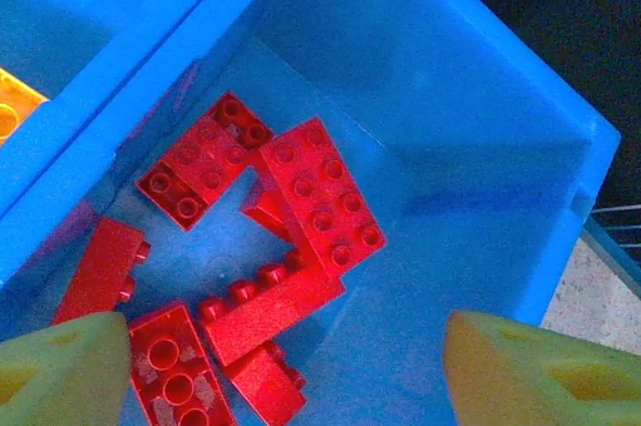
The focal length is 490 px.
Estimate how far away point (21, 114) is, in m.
0.180
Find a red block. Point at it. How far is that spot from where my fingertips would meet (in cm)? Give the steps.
Where the fingertips would meet: pixel (286, 336), depth ≈ 9.3 cm
Red block: pixel (174, 384), depth ≈ 20.5 cm
Ahead = object depth - fingertip depth = 20.5 - 9.3 = 11.2 cm
Right of the fingertips ≈ -4.5 cm
Down from the fingertips ≈ 6.2 cm
Straight-line distance = √(ahead² + right² + down²) = √(11.2² + (-4.5)² + 6.2²) = 13.6 cm
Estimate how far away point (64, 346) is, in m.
0.075
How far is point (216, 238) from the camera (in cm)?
24.1
